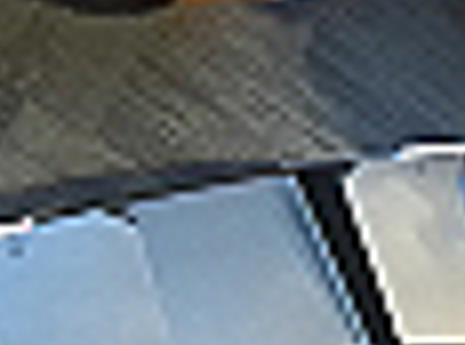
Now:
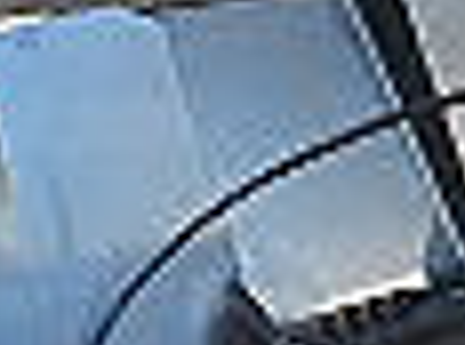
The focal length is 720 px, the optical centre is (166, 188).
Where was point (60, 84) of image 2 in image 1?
[47, 289]
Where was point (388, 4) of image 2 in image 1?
[334, 200]
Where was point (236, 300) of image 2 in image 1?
out of view
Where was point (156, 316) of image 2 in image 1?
out of view
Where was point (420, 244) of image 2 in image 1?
out of view
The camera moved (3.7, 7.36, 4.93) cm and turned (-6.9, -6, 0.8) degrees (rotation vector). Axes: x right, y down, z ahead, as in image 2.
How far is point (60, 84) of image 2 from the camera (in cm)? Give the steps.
Same point in image 1: (47, 289)
Lens distortion: small
Without the rotation = (47, 289) rotated by (6.9, 6, -0.8) degrees = (125, 202)
Shift in y = 202 - 84 = 118 px
Pixels from centre = 202 - 188 = 14 px
Depth = (focal length * move down - pixels from centre * move ahead) / shift = (720 * 7.36 - 14 * 4.93) / 118 = (5299.2 - 69.02) / 118 = 5230.18 / 118 = 44.3 cm
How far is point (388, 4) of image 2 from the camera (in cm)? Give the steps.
Same point in image 1: (334, 200)
Lens distortion: small
Without the rotation = (334, 200) rotated by (6.9, 6, -0.8) degrees = (417, 109)
Shift in y = 109 - 4 = 105 px
Pixels from centre = 109 - 188 = -79 px
Depth = (focal length * move down - pixels from centre * move ahead) / shift = (720 * 7.36 - (-79) * 4.93) / 105 = (5299.2 - (-389.47)) / 105 = 5688.67 / 105 = 54.2 cm
